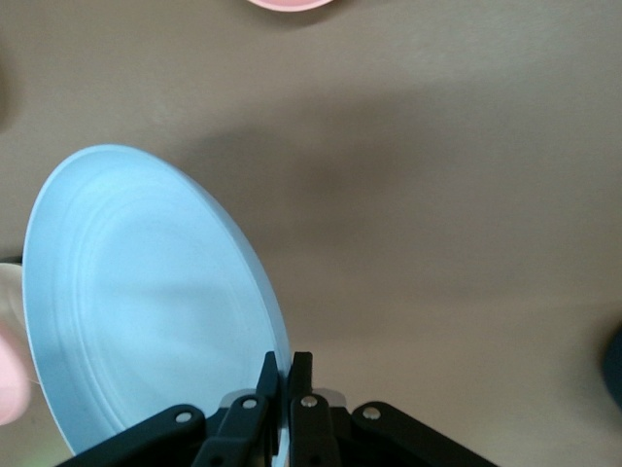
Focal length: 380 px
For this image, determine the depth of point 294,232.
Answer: Estimated at 39.3 cm.
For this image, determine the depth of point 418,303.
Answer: Estimated at 39.2 cm.
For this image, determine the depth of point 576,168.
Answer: Estimated at 31.4 cm.
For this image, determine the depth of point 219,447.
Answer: Estimated at 9.0 cm.
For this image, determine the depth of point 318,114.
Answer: Estimated at 34.4 cm.
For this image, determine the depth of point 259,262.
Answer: Estimated at 15.1 cm.
